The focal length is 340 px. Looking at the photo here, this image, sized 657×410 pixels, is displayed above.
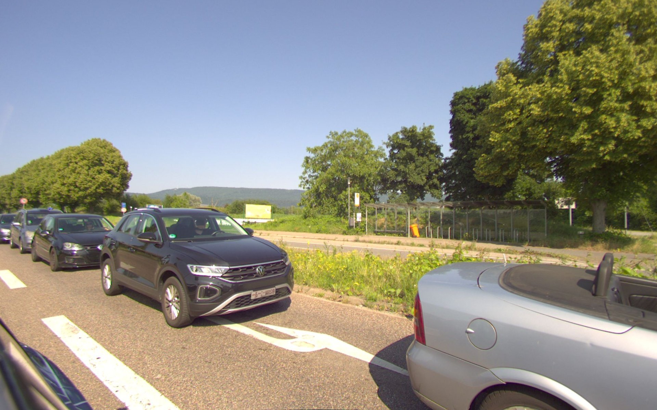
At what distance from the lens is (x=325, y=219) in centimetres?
3362

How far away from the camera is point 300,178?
3812 cm

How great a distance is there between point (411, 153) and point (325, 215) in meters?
10.2

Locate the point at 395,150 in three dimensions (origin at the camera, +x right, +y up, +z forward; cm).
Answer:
(724, 526, 3458)

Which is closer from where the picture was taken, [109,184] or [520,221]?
[520,221]

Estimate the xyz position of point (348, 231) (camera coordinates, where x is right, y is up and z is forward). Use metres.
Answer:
(2.06, -2.21, 27.75)

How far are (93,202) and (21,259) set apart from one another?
65506 mm

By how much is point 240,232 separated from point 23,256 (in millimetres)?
10784

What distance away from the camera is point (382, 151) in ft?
129

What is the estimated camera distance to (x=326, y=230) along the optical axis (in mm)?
29912

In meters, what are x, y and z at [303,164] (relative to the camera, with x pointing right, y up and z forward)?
(-2.32, 4.32, 38.94)

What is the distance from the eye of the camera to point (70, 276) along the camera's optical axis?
26.6 ft

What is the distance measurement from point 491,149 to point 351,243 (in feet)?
38.7

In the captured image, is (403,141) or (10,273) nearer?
(10,273)

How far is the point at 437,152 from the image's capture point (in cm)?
3245

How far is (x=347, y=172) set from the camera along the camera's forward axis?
32741mm

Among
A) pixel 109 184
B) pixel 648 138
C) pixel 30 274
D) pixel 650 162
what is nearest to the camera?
pixel 30 274

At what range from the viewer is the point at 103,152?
228 feet

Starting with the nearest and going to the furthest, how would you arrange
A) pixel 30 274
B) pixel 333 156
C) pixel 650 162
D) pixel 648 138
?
pixel 30 274, pixel 648 138, pixel 650 162, pixel 333 156

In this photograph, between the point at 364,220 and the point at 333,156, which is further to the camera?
the point at 333,156

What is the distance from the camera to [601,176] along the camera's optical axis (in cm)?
1871

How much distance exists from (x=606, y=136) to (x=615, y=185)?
207 inches

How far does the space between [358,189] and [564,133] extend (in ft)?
60.9
